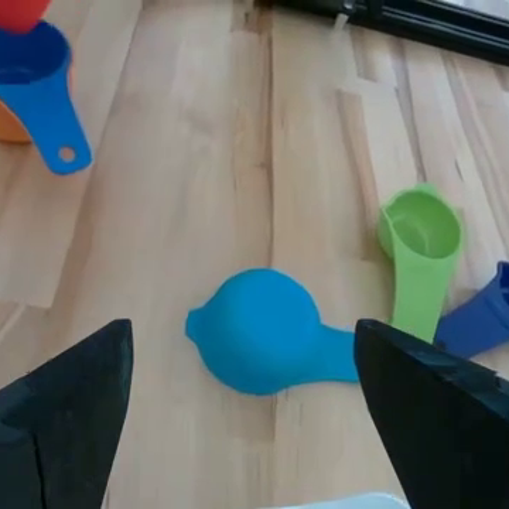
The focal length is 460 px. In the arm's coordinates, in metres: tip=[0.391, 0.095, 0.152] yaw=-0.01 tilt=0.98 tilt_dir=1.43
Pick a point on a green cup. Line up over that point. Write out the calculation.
Green cup: at (419, 225)
Where the gripper would land: (164, 466)
Offset right in the picture: about 0.185 m
Offset up in the picture: about 0.177 m
Picture right, in the arm's axes = (cos(yaw), sin(yaw)) = (cos(-0.01), sin(-0.01)) = (1.000, -0.010)
Picture up, in the arm's axes = (-sin(yaw), cos(yaw)) = (0.010, 1.000)
Move = offset right * picture right + offset up * picture up = 0.185 * (1.000, -0.010) + 0.177 * (0.010, 1.000) = (0.187, 0.175) m
Target = tip + move = (0.391, 0.095) + (0.187, 0.175) = (0.578, 0.270) m
Length of the move = sqrt(0.187^2 + 0.175^2) = 0.256 m
Already lined up (within 0.02 m)? 0.256 >= 0.02, so no
